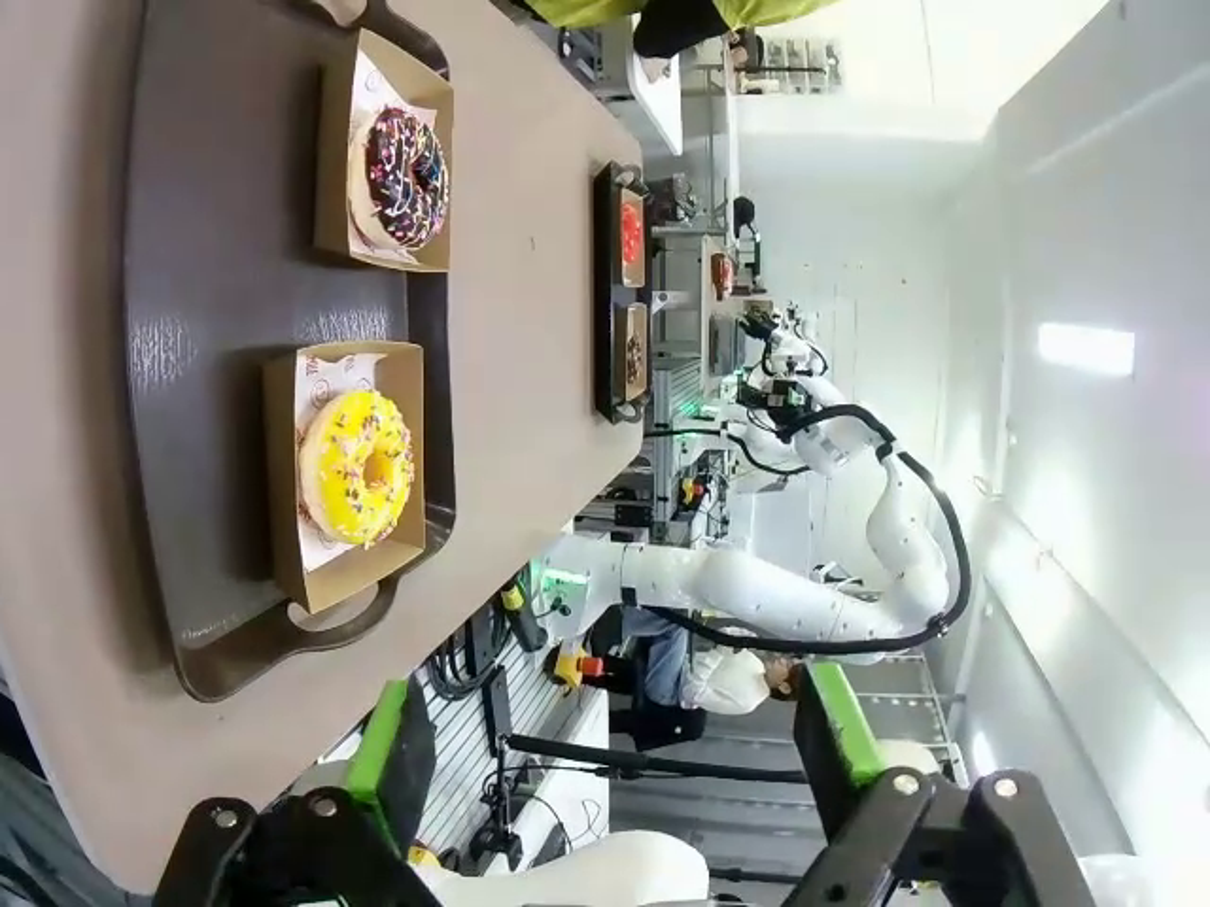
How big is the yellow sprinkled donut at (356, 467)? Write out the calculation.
Actual span ≈ 9.1 cm
Opposite edges: (352, 392), (360, 545)
Span in the image = √((360 − 352)² + (545 − 392)²) = 153 px
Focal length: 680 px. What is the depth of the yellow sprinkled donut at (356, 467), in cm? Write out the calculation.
Distance = focal length × actual span ÷ span in the image = 680 × 9.1 ÷ 153 = 40.4 cm
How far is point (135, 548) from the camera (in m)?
0.265
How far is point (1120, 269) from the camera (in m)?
2.353
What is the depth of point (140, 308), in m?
0.256
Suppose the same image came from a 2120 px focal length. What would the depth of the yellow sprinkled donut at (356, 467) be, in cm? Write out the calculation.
Distance = focal length × actual span ÷ span in the image = 2120 × 9.1 ÷ 153 = 126.1 cm
